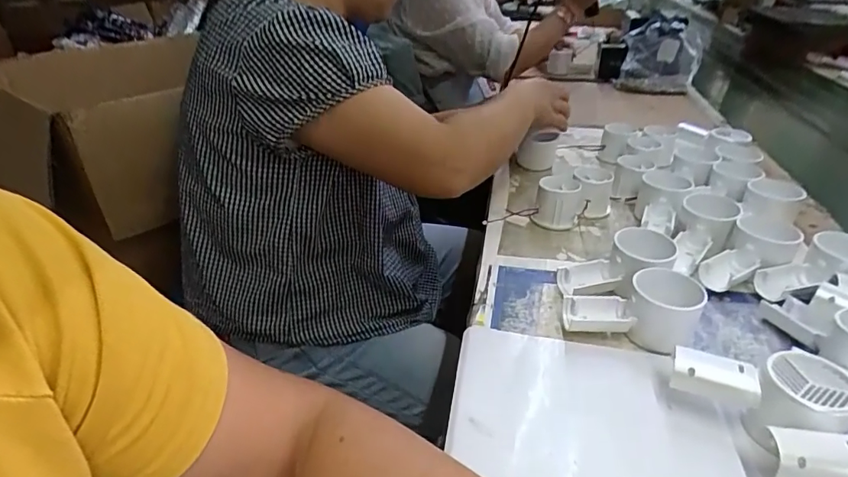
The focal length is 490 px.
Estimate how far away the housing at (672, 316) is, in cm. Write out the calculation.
Opposite edges: (667, 268), (667, 354)
Physical size ~ 7.7 cm
Size in pixels = 354 - 268 = 86 px
Distance from the camera = focal length * physical size / size in pixels = 490 * 7.7 / 86 = 43.9 cm
